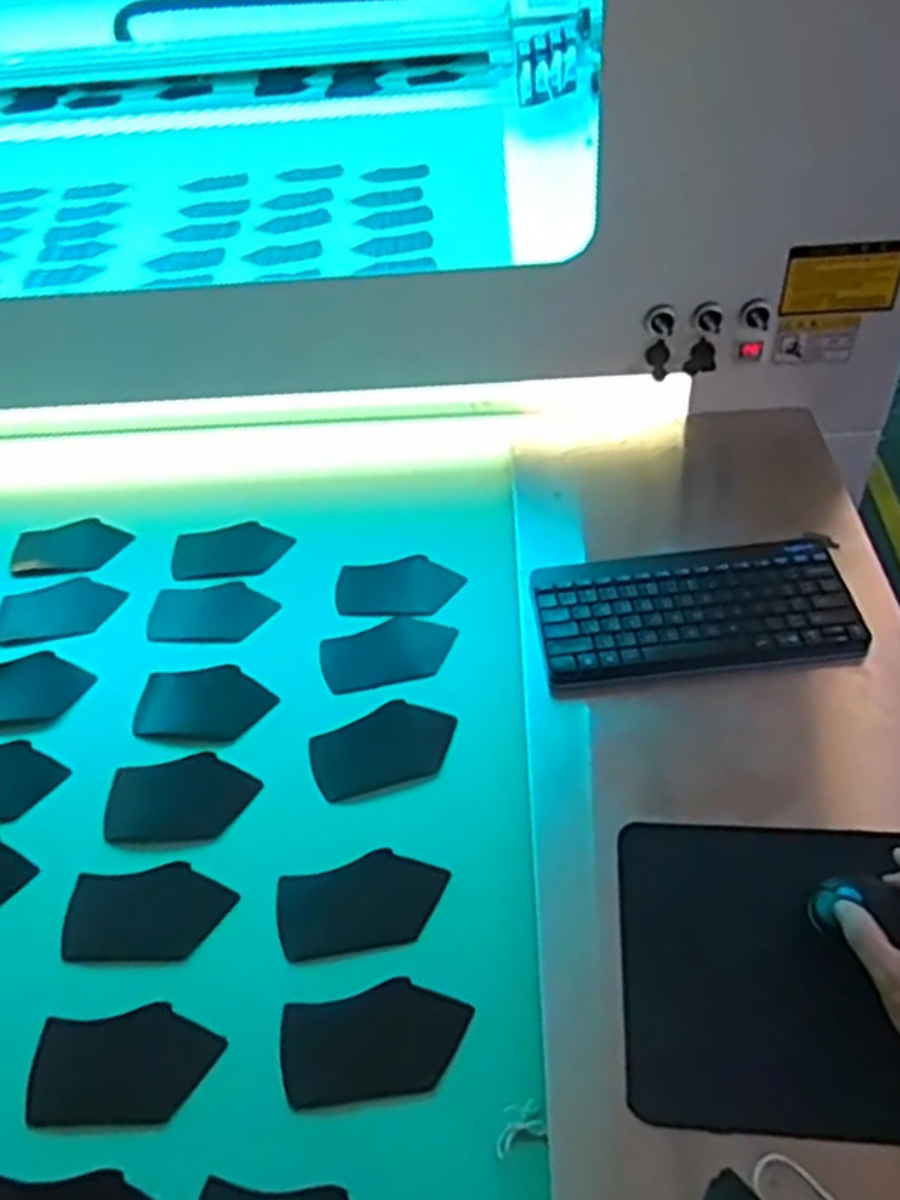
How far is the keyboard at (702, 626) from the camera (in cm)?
84.4
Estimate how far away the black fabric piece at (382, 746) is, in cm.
81.6
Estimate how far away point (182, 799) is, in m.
0.79
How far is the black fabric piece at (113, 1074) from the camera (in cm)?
64.4
